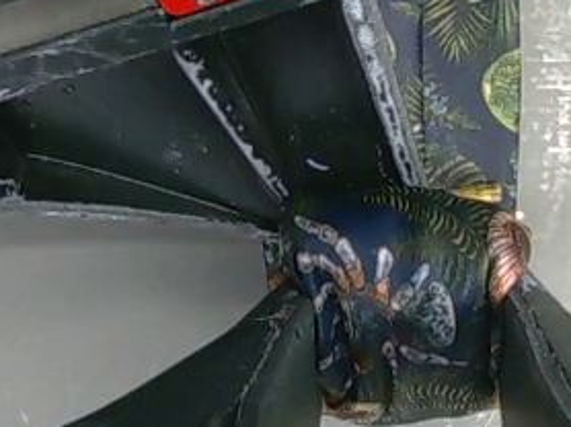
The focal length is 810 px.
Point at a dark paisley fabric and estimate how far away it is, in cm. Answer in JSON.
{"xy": [403, 269], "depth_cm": 13.0}
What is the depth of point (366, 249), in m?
0.130
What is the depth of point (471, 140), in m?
0.163
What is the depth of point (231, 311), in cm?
17.4
